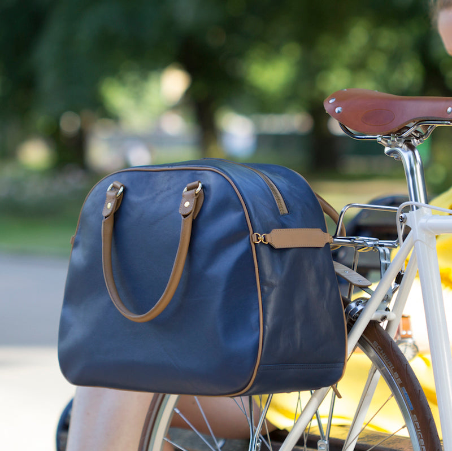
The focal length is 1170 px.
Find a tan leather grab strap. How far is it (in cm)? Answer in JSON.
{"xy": [181, 255], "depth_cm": 181.5}
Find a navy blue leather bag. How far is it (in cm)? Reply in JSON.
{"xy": [201, 283], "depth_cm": 182.6}
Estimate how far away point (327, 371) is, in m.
1.870
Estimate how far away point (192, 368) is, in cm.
182.9
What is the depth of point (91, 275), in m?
1.967
